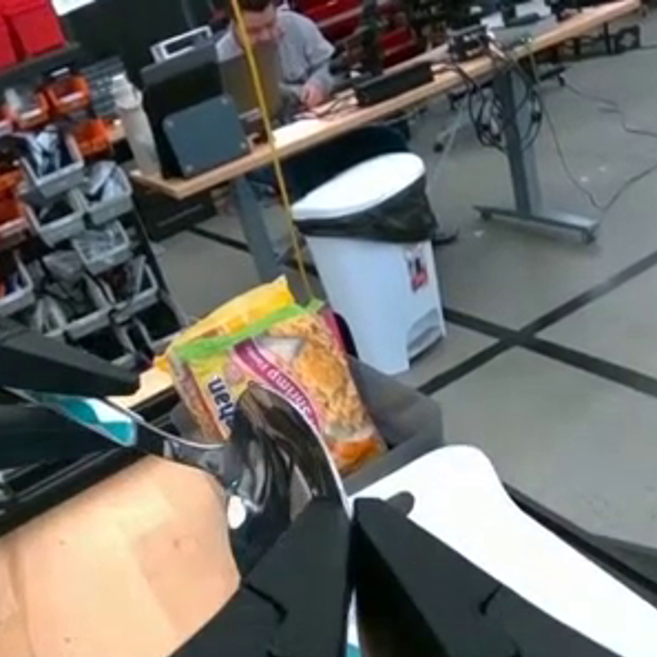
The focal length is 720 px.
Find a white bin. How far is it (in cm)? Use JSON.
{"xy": [363, 213], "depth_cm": 204.3}
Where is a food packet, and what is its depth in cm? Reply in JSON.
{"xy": [284, 355], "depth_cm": 53.0}
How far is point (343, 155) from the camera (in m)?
2.418
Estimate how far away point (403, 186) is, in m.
2.074
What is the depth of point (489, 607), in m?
0.069
